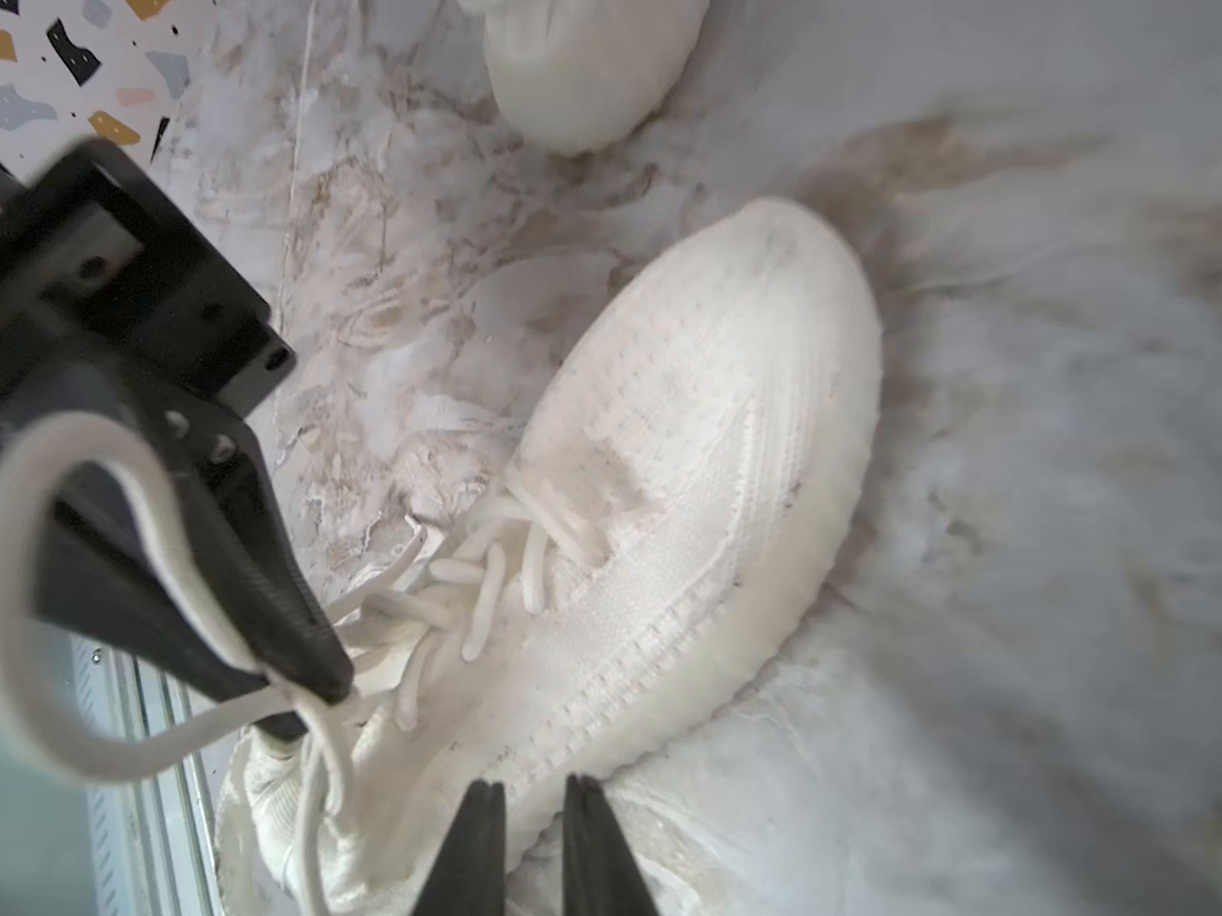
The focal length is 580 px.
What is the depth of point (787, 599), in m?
0.14
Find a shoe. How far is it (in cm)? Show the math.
Location: (606, 598)
Edges: (462, 517), (689, 726)
Apparent span = √((689 − 462)² + (726 − 517)²) = 309 px
Physical span ≈ 7.6 cm
Depth = focal length × physical span / apparent span = 580 × 7.6 / 309 = 14.3 cm
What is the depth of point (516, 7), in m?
0.18
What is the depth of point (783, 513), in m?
0.13
